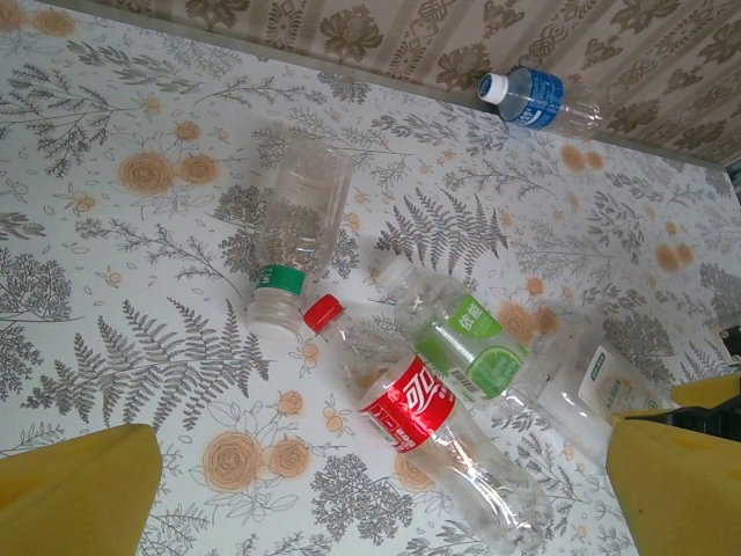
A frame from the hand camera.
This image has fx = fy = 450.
To grab the green label at pixel (286, 278), do I steer left or right?

Left.

how much left or right till im lined up with the red cap at pixel (328, 307)
Roughly is fine.

Left 0.04 meters.

Distance from the jaw tips to the red cap at pixel (328, 307) along the approach axis? Roughly is fine.

0.23 meters.

How far should the end effector advance along its axis to be level with the green label at pixel (286, 278)? Roughly is fine.

0.23 meters.

